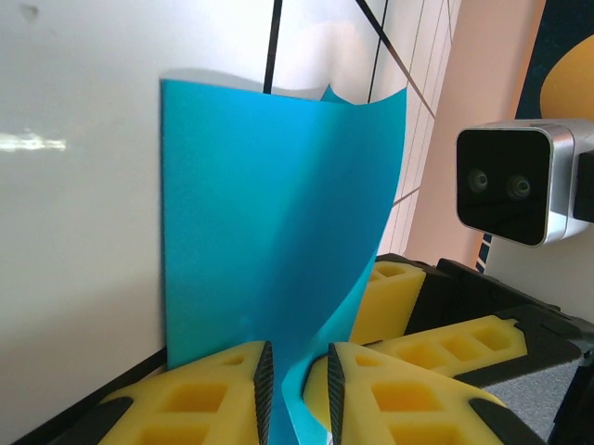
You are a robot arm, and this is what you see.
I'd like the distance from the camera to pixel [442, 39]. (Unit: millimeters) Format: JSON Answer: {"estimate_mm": 390}
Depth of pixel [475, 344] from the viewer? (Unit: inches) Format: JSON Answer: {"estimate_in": 4.0}
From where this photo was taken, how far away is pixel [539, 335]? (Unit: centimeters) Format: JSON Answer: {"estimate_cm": 10.5}
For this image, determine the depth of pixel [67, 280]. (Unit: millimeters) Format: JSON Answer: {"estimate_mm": 52}
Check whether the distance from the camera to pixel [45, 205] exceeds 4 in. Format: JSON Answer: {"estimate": false}
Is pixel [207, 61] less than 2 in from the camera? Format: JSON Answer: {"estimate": false}
